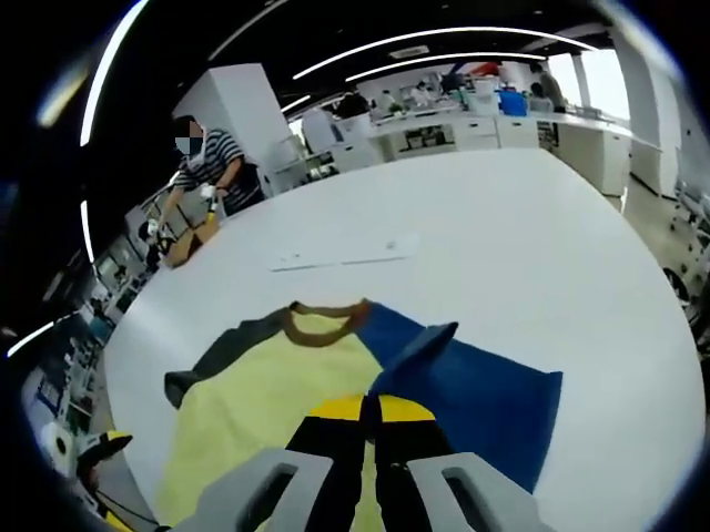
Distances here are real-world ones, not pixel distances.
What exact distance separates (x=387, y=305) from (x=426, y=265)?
0.271ft

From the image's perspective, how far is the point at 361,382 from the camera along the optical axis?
21.9cm

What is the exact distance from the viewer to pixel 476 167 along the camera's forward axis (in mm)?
517

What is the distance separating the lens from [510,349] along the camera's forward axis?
192 mm

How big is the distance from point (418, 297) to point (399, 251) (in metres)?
0.10

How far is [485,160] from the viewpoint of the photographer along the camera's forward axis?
1.793 ft

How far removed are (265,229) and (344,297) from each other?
0.49 metres

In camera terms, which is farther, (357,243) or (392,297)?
(357,243)

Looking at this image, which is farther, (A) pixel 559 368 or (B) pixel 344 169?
(B) pixel 344 169

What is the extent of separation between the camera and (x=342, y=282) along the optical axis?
35.4 centimetres

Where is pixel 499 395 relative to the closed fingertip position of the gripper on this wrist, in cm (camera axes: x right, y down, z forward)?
(10.3, 3.9, 3.5)

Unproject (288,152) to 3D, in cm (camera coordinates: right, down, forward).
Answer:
(-83.3, -143.2, 213.2)

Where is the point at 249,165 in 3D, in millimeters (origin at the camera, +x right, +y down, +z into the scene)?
(-744, -761, 1213)

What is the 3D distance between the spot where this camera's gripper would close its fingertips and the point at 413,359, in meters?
0.02

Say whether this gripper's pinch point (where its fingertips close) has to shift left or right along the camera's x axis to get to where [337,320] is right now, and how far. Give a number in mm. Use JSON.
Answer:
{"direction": "left", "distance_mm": 47}

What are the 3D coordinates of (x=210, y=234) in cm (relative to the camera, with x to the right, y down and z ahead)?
(-80.7, -26.5, 99.9)

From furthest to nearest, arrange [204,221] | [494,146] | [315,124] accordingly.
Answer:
[315,124], [494,146], [204,221]

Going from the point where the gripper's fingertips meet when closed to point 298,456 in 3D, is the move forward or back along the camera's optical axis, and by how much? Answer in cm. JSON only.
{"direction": "back", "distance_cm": 7.4}

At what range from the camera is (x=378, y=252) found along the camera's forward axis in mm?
378

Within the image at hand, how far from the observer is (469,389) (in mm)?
177

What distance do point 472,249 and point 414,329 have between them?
153 mm

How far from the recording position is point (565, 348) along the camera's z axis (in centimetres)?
16.5

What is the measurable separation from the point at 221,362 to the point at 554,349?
1.438ft

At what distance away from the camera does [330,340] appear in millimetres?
272

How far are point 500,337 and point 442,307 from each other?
0.08m

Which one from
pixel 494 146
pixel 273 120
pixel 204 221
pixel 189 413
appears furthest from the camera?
pixel 273 120

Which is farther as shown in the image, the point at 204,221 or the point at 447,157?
the point at 204,221
